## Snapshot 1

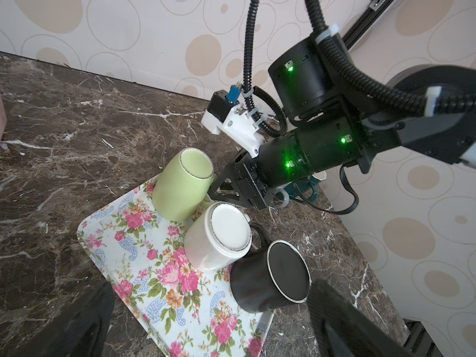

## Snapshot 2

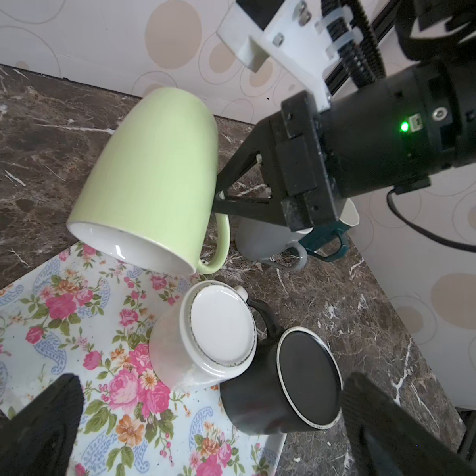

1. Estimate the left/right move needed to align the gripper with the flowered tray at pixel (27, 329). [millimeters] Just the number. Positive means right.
-161
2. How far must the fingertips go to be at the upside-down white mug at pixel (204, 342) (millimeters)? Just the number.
130
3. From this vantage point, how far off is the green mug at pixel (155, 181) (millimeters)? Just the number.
154
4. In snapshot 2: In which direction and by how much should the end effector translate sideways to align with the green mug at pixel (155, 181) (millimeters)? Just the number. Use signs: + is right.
-30
